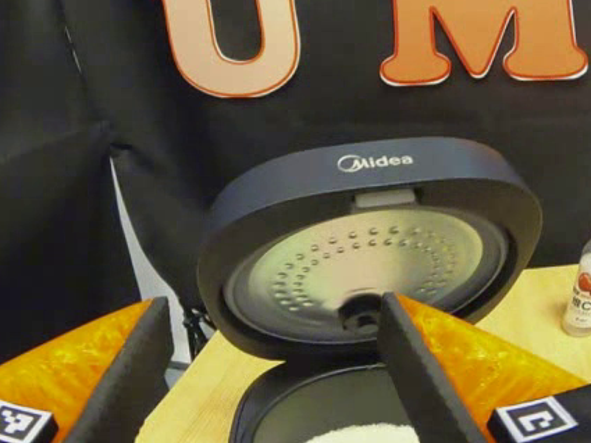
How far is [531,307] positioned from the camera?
0.656 metres

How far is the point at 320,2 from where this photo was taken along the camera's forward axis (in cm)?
66.0

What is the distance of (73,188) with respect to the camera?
85.7 cm

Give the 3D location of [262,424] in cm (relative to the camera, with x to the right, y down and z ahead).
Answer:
(-2.4, 19.9, 34.2)

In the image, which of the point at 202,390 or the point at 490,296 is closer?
the point at 490,296

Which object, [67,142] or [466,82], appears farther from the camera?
[67,142]

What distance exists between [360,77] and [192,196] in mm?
526

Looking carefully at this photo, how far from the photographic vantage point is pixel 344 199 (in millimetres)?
215

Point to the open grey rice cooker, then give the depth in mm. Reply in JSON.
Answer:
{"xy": [355, 397], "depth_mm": 422}

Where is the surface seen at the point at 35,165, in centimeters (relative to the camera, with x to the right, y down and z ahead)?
(-49.4, -9.8, 73.9)

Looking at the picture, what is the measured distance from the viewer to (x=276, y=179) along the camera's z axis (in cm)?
22.8

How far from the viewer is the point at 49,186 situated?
78.1 cm

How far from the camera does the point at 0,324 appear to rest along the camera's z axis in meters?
0.672

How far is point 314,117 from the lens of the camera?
0.778 meters

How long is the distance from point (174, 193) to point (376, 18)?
2.113 feet

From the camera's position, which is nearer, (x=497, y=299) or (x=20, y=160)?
(x=497, y=299)

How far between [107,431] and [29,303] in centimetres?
82.6

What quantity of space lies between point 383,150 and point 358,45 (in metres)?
0.546
